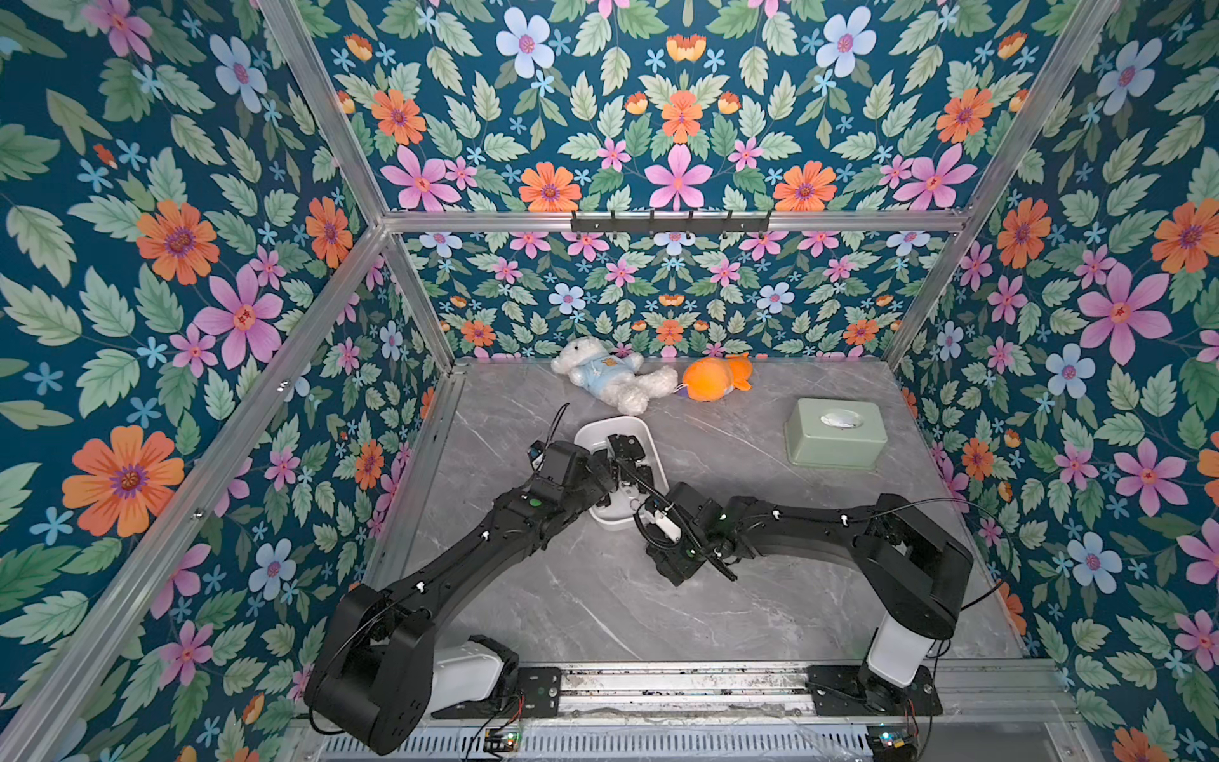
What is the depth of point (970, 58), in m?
0.75
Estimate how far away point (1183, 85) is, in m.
0.59
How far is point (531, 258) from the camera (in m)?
1.03
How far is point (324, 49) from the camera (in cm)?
73.7
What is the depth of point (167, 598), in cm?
55.5
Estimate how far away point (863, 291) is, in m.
1.10
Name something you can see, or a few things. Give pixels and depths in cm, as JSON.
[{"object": "black flip key", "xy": [625, 449], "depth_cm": 101.4}, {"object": "green tissue box", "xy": [849, 434], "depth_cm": 97.1}, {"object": "orange plush fish", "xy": [706, 379], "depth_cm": 109.1}, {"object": "white plush bear", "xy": [619, 382], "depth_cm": 105.3}]
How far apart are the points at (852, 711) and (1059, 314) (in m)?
0.72
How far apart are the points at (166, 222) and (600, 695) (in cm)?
87.5
